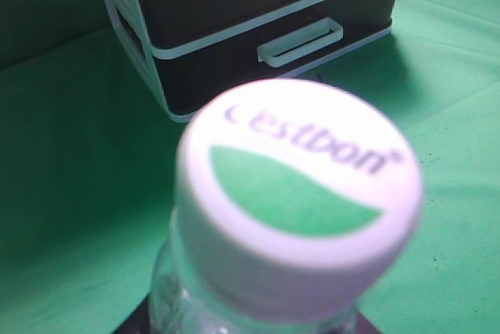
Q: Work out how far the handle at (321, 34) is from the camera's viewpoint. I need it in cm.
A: That's 52 cm.
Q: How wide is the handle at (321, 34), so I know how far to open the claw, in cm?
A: roughly 3 cm
